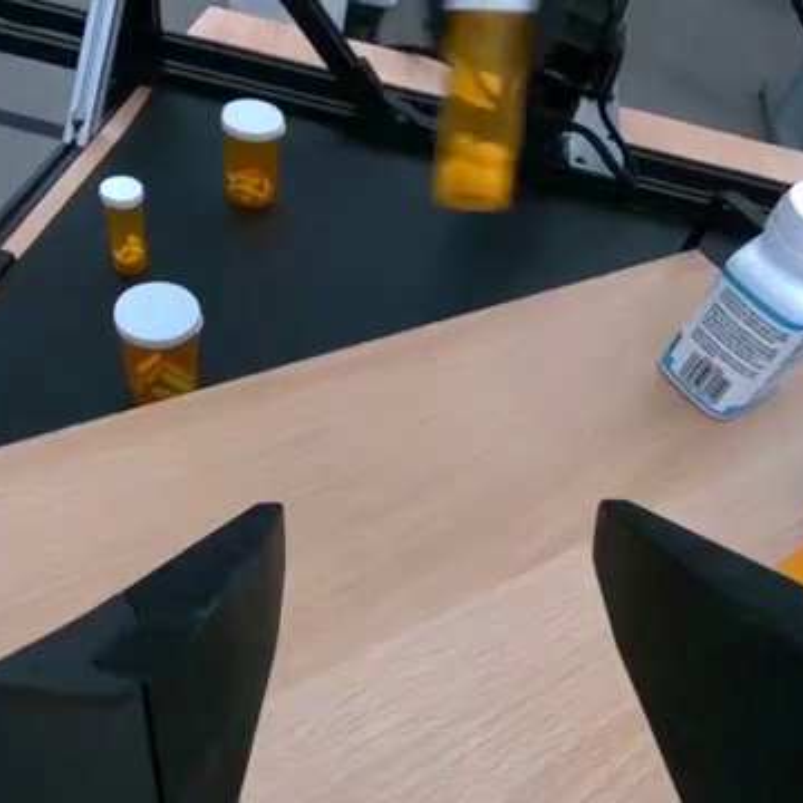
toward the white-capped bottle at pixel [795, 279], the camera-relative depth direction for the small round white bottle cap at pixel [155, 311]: closer
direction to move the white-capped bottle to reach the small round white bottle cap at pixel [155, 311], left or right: left
